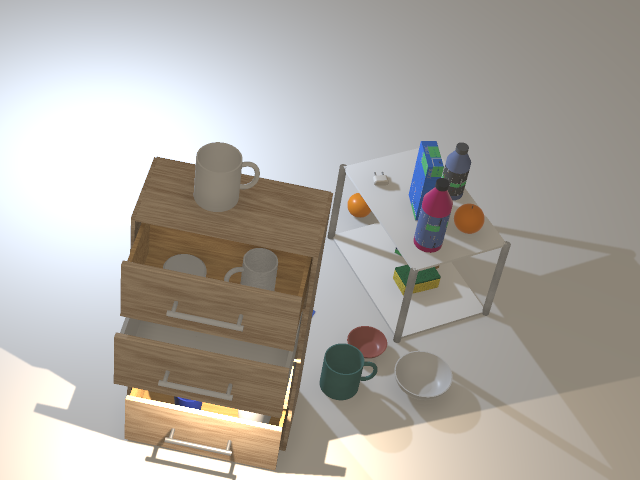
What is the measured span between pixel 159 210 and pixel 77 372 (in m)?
0.664

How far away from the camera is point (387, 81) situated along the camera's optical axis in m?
3.888

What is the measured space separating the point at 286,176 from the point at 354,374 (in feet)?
2.458

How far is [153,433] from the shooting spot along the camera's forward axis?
2.873 metres

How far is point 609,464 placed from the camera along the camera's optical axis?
302.3cm

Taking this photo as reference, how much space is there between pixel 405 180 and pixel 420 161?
6.25 inches

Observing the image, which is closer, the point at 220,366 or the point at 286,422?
the point at 220,366

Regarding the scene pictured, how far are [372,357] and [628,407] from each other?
617 millimetres

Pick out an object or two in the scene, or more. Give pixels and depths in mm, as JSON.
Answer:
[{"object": "box", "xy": [425, 174], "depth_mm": 3038}, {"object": "mug", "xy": [220, 176], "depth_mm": 2473}]

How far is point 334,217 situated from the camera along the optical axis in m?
3.356

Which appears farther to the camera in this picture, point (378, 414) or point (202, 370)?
point (378, 414)

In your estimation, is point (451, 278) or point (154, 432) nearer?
point (154, 432)

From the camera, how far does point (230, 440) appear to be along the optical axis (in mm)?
2843

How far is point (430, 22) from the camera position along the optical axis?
4.114 m

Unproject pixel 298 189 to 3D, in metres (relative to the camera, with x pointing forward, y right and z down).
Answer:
(2.609, -0.042, -0.099)

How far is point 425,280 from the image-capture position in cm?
328.8

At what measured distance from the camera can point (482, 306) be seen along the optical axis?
330.4 centimetres

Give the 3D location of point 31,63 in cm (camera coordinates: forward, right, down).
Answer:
(375.7, -81.4, -49.8)
